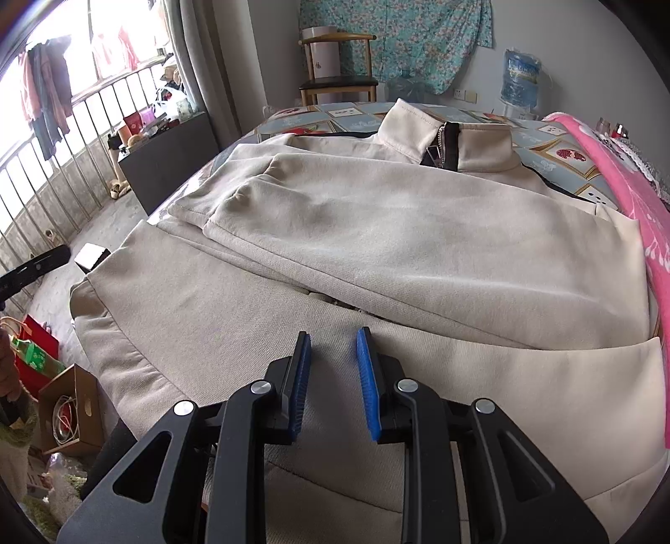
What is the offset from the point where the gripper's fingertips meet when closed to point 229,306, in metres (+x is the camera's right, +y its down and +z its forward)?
(-0.063, -0.019, 0.018)

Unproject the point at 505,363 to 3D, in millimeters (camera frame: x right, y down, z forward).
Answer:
(86, 43, 100)

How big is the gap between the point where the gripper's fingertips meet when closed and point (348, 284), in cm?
3.5

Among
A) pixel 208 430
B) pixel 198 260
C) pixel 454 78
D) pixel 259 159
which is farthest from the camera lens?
pixel 454 78

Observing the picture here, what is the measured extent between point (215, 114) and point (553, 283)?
5.468 ft

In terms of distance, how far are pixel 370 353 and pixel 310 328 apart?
42 mm

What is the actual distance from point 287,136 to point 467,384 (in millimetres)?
338

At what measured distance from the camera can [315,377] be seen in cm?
11.5

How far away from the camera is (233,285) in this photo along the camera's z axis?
0.158 meters

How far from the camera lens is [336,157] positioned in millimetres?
242

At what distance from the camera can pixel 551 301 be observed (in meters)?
0.105

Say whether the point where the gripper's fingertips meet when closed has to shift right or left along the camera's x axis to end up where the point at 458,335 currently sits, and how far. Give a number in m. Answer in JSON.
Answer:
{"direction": "right", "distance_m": 0.063}

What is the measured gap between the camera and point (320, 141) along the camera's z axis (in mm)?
312

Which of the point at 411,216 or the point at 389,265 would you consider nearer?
the point at 389,265

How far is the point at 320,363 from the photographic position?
12.0cm

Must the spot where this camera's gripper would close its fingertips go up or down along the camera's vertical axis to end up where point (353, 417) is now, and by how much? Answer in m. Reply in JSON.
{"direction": "down", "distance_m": 0.025}

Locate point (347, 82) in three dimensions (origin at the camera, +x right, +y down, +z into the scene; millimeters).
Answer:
(82, -1009, 1058)

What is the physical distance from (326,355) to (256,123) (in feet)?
5.913

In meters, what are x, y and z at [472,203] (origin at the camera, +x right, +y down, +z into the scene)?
(0.117, -0.061, 0.185)

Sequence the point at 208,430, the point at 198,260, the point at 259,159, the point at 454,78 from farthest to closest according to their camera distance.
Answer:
the point at 454,78
the point at 259,159
the point at 198,260
the point at 208,430

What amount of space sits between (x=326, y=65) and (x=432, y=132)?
1.674 metres

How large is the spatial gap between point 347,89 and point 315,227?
126.6 cm

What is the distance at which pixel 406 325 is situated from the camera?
0.128 meters

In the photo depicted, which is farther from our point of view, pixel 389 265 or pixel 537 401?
pixel 389 265

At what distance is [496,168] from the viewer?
0.736 ft

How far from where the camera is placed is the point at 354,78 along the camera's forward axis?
1150 mm

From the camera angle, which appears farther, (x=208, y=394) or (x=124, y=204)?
(x=124, y=204)
